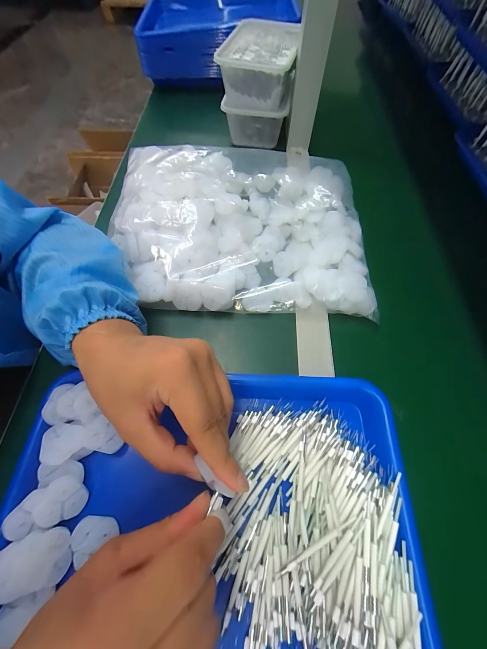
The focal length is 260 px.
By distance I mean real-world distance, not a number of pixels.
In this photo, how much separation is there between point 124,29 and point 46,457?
8.273 feet

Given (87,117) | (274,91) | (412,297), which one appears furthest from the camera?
(87,117)

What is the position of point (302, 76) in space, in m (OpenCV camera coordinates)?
(0.110, -0.460, 0.483)

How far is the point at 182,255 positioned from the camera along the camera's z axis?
12.23 inches

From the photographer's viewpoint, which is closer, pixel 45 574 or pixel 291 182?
pixel 45 574

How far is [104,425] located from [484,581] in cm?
83.7

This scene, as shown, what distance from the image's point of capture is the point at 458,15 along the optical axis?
1.977ft

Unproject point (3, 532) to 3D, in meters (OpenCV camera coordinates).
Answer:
(-0.184, 0.160, 0.200)

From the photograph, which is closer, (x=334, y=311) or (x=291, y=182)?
(x=334, y=311)

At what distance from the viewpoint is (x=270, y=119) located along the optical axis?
0.434 metres

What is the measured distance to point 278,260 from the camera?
14.02 inches

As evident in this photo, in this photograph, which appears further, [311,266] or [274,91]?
[274,91]

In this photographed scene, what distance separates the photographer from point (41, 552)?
19.8cm

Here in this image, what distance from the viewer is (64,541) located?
0.684 feet

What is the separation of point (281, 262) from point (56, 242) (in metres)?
0.261

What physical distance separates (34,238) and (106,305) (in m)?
0.115

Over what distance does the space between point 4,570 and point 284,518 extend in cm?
21.1

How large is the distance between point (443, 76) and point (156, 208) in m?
0.752

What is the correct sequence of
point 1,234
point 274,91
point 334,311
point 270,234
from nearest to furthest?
1. point 1,234
2. point 334,311
3. point 270,234
4. point 274,91

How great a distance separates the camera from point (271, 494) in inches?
9.10

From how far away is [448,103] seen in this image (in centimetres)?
58.8

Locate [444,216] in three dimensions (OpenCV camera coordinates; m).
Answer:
(0.520, -0.280, 0.674)

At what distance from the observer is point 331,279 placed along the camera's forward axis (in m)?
0.315
